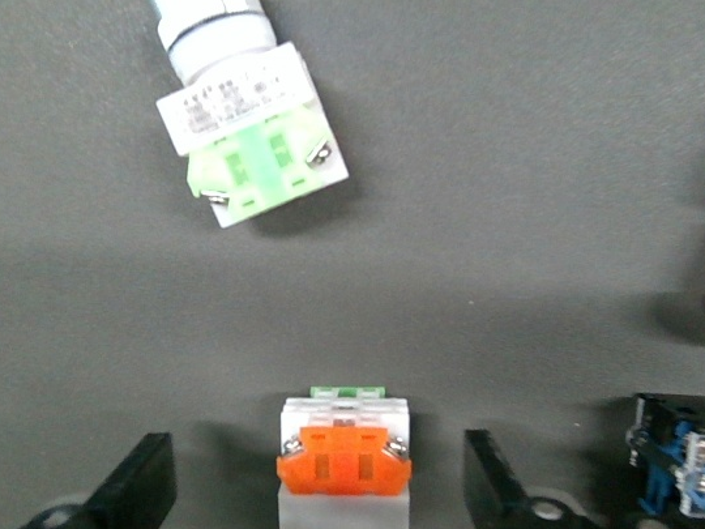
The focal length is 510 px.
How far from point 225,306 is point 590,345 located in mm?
116

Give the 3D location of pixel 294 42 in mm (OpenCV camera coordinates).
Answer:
(-17, -64, 147)

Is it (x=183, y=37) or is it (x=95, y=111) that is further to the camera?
(x=95, y=111)

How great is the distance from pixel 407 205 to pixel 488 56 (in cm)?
4.8

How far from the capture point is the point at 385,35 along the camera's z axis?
14.6 cm

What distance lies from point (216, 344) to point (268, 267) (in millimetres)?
31

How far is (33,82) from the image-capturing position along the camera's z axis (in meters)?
0.15

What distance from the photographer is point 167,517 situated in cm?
17.2

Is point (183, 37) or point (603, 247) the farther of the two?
point (603, 247)

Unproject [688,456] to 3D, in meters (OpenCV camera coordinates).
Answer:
(0.092, 0.052, 0.136)

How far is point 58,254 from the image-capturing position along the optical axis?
0.520ft

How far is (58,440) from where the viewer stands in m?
0.17

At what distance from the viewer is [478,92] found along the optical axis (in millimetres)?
147

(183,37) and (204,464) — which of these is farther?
(204,464)

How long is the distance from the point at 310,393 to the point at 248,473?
0.04m

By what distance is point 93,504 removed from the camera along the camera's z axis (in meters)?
0.11

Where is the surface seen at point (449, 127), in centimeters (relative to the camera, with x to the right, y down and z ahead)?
(2.8, -4.0, 14.9)

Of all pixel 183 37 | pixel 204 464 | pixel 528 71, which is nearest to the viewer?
pixel 183 37

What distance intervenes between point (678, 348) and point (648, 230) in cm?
3.9

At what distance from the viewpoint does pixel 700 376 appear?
6.23 inches

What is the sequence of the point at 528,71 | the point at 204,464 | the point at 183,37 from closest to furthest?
the point at 183,37 → the point at 528,71 → the point at 204,464

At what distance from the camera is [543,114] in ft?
0.48

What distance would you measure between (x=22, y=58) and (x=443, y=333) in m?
0.15
